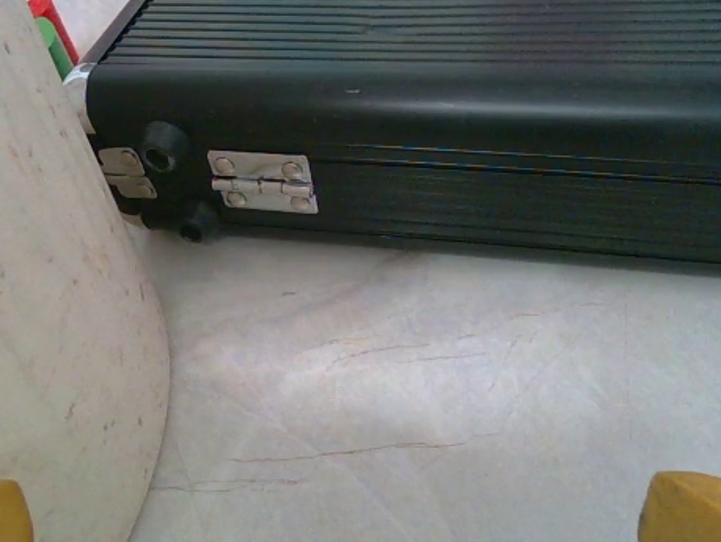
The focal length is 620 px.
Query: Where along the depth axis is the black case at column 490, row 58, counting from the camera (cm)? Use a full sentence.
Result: The black case at column 490, row 58 is at a depth of 16.7cm.
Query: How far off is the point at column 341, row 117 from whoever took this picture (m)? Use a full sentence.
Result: The camera sees the point at column 341, row 117 at a depth of 0.167m.
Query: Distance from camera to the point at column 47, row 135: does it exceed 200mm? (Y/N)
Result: N
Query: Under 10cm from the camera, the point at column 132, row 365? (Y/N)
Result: N
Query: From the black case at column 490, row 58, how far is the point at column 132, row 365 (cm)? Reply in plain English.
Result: Straight-line distance, the black case at column 490, row 58 to the point at column 132, row 365: 12.3cm.
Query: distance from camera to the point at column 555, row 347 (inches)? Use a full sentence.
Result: The camera is separated from the point at column 555, row 347 by 7.2in.
